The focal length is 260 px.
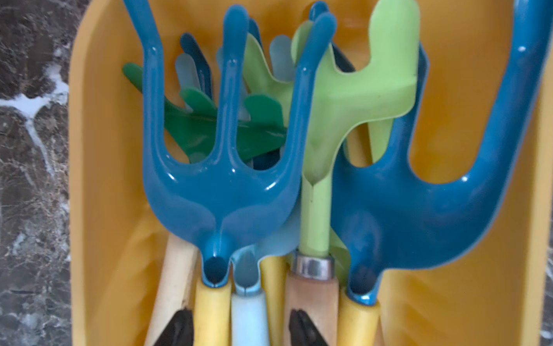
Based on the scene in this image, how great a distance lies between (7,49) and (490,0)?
9.62 inches

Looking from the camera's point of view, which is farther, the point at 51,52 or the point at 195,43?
the point at 51,52

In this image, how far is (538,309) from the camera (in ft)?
0.307

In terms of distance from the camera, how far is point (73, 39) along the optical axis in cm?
14.6

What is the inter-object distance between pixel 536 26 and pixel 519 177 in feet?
0.138

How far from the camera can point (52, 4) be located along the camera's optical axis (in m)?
0.144

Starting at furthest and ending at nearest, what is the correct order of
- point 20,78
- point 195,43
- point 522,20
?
point 20,78, point 195,43, point 522,20

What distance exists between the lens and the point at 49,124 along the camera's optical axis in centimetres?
14.8

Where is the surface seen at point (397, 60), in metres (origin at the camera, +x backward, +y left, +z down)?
(-0.107, -0.045, -0.040)

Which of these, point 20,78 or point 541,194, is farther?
point 20,78

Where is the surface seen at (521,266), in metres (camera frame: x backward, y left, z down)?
(-0.094, -0.076, 0.028)

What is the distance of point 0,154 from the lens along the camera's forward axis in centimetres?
14.7

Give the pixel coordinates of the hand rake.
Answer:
(222, 193)

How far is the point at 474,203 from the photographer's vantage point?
0.313ft

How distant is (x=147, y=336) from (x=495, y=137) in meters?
0.161

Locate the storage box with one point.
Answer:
(94, 186)

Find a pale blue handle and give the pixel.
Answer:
(249, 340)

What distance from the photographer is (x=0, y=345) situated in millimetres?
154

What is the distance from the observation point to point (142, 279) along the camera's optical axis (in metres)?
0.137

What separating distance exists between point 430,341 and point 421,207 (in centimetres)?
6.7
